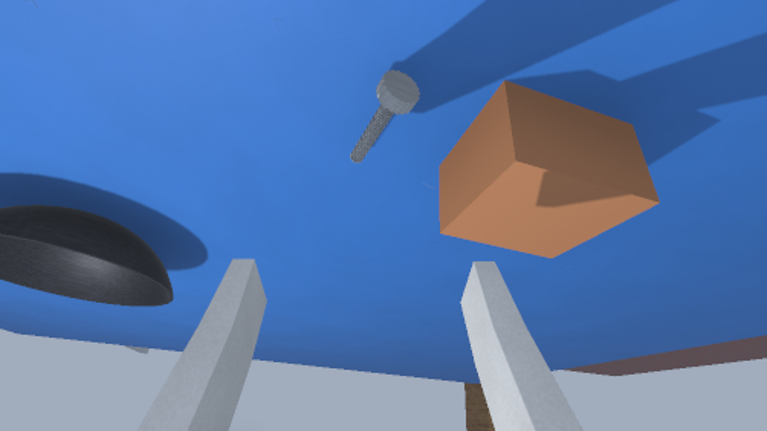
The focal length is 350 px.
Q: How much farther forward along the gripper's axis is the bowl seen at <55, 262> than the fingertips, in m? Digits only.
A: 0.122
Q: What's the distance to the bolt from the camera position, in m? Digits only.
A: 0.117
Q: do i go right to grab the block?
A: Yes
Q: Lateral shift needed to align the end effector with the bowl, in m?
A: left: 0.244
Q: How far are the gripper fingertips from point <543, 45>, in m? Digits only.
A: 0.093
Q: tcp to the block along the approach axis, how far
In m, please. Digits only.
A: 0.026
Q: Is the bolt on the gripper's line, within 0.026m?
A: No
